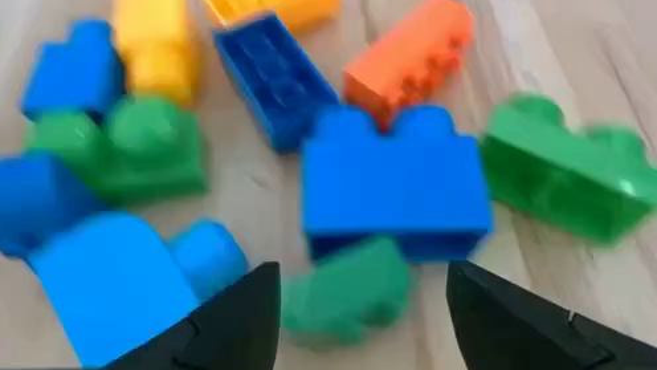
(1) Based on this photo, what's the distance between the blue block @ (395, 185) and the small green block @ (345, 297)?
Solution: It's about 1.8 inches.
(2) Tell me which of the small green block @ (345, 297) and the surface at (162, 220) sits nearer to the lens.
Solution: The small green block @ (345, 297) is closest.
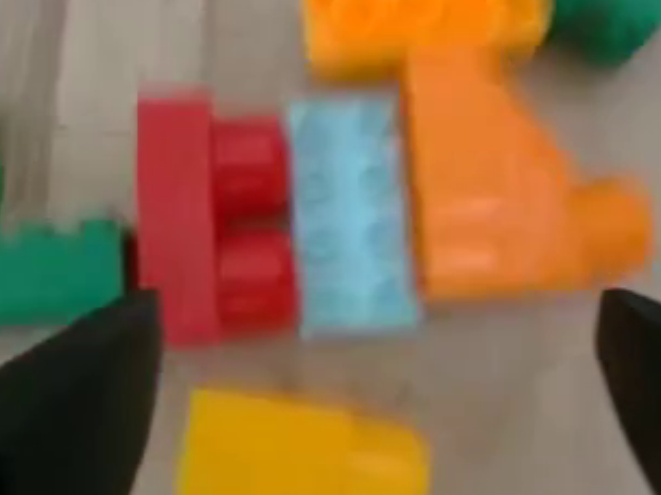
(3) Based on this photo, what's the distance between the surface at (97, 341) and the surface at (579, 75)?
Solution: It's about 6.8 inches.
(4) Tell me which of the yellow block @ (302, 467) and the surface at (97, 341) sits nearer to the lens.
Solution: The surface at (97, 341) is closest.
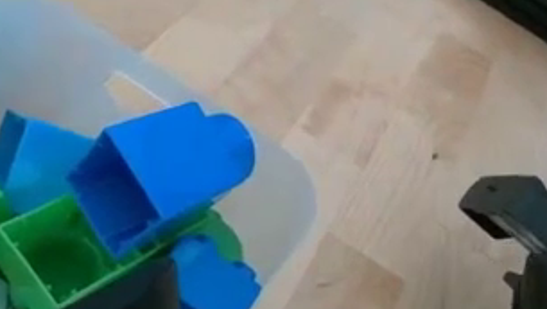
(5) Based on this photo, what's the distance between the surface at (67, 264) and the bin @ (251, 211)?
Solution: It's about 4.7 inches.
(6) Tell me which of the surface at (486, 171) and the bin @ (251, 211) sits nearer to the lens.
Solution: The bin @ (251, 211) is closest.
